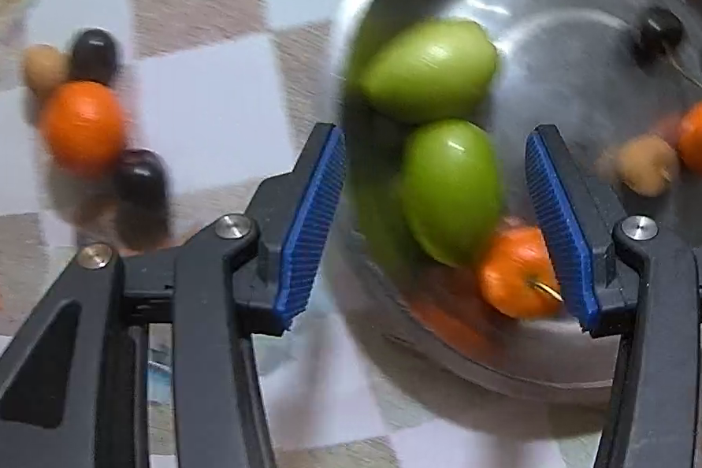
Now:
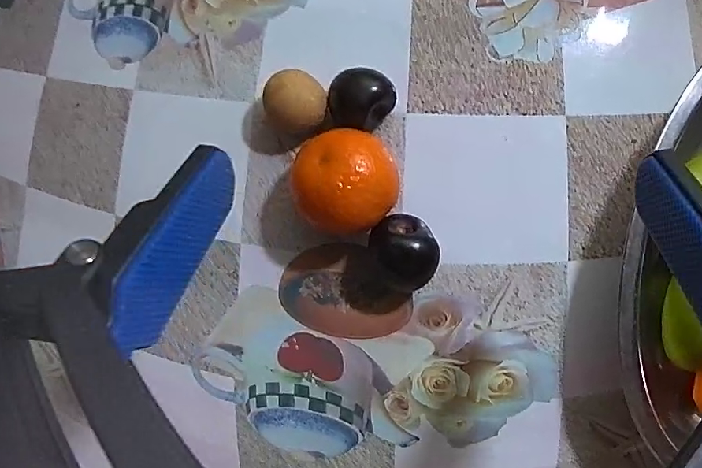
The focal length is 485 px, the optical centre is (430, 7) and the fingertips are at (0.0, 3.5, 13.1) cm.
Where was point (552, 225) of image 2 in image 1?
[274, 136]
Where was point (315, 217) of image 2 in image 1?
[68, 167]
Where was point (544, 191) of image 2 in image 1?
[260, 105]
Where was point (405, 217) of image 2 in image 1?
[139, 152]
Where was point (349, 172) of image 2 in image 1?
[72, 116]
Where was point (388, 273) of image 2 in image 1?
[134, 207]
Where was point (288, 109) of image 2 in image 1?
[38, 79]
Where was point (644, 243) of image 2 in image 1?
[342, 134]
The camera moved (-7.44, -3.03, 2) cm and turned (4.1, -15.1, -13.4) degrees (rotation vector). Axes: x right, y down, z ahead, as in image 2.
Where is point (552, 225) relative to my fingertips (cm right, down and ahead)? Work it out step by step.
Same point in image 1: (274, 136)
Lens distortion: too large to triangulate
Depth ≈ 17.6 cm
Right of the camera ≈ 4.9 cm
Down from the camera ≈ 8.7 cm
Offset = (right, down, depth) - fingertips = (4.9, 8.7, 17.6) - (0.0, 3.5, 13.1) = (4.9, 5.2, 4.5) cm
Between the fingers? no
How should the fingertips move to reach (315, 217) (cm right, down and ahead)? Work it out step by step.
Same point in image 1: (68, 167)
Lens distortion: too large to triangulate
Depth ≈ 15.2 cm
Right of the camera ≈ -3.9 cm
Down from the camera ≈ 7.2 cm
Offset = (right, down, depth) - fingertips = (-3.9, 7.2, 15.2) - (0.0, 3.5, 13.1) = (-3.9, 3.7, 2.1) cm
Between the fingers? no
